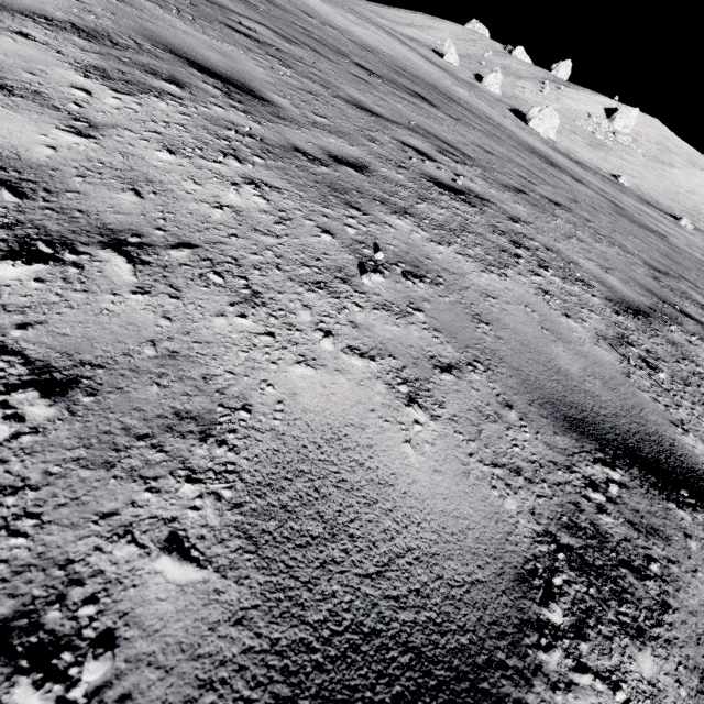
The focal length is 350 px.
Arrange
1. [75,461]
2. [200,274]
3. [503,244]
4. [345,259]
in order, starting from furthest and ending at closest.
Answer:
[503,244]
[345,259]
[200,274]
[75,461]

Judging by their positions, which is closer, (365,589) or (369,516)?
(365,589)

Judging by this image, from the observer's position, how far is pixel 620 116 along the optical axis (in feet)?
166

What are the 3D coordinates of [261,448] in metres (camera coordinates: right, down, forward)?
(-0.24, 0.26, 0.94)

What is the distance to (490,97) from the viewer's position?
37094mm

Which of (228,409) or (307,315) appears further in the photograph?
(307,315)

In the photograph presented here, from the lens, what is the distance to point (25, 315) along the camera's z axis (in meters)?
0.94

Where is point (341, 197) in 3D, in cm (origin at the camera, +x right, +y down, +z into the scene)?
(-7, -99, 226)

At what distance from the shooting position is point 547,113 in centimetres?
3250

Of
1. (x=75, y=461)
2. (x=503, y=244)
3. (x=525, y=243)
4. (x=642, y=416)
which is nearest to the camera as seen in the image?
(x=75, y=461)

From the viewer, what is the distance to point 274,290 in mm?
1380

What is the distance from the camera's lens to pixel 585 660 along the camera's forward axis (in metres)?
0.88

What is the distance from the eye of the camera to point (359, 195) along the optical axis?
2424mm

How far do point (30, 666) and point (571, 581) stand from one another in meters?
1.24

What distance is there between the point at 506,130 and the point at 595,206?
28.9 feet

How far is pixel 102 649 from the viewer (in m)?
0.60

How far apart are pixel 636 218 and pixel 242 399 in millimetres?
20523

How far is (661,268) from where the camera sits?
22.1ft

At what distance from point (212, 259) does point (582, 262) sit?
4.08m

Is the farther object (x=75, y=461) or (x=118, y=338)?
(x=118, y=338)

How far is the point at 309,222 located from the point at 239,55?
3440mm

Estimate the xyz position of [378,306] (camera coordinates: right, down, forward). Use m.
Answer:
(0.12, -0.20, 1.57)

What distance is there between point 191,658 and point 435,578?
1.81ft
